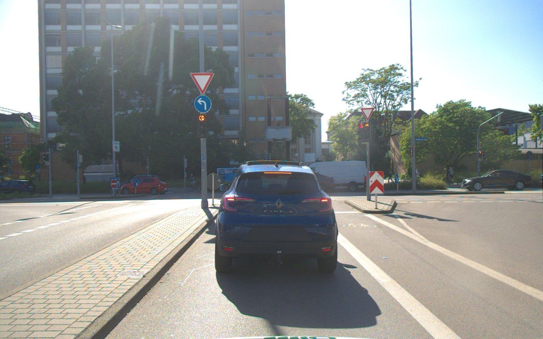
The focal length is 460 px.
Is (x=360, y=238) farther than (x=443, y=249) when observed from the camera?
Yes

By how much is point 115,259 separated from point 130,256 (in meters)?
0.23

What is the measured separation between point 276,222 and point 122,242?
3792 millimetres

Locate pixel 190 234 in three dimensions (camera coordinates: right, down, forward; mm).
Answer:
(-1818, 1366, 9705)

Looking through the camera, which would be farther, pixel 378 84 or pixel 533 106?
pixel 378 84

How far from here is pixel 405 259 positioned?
775cm

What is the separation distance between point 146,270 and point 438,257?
16.1 feet

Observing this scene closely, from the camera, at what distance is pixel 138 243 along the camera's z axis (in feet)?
27.8

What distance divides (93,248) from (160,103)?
48.4m

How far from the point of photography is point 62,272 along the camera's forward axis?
6.12 metres

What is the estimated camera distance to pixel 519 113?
249 ft

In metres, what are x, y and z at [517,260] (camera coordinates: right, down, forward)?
(4.12, 1.53, 7.79)

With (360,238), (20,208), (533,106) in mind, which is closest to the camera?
(360,238)

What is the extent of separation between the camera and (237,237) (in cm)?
615

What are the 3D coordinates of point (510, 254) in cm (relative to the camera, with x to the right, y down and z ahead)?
(420, 150, 817)

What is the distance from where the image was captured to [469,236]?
34.2 feet

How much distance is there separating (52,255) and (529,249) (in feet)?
29.2

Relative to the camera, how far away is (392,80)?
71495mm

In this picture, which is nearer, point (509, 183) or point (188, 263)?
point (188, 263)

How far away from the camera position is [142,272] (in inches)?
242

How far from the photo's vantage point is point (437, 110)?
49.2 meters

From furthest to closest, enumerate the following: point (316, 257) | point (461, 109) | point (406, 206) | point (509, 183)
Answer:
point (461, 109) > point (509, 183) > point (406, 206) > point (316, 257)

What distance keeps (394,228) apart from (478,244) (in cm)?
263
